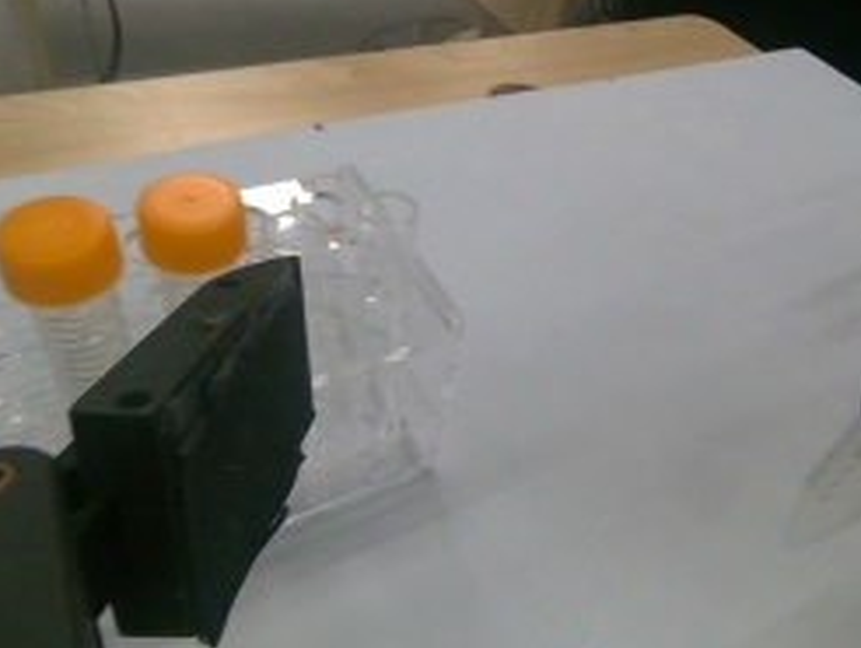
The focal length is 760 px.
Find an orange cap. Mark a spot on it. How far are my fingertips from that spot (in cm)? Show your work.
Where the fingertips would meet: at (574, 341), depth ≈ 11.4 cm
Orange cap: at (54, 243), depth ≈ 13.8 cm
Ahead = object depth - fingertip depth = 13.8 - 11.4 = 2.4 cm
Right of the fingertips ≈ -9.3 cm
Down from the fingertips ≈ -1.6 cm
Total distance = sqrt(ahead^2 + right^2 + down^2) = sqrt(2.4^2 + (-9.3)^2 + (-1.6)^2) = 9.7 cm
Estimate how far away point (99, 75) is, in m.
1.542
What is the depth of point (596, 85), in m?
0.484
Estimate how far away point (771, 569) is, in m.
0.256
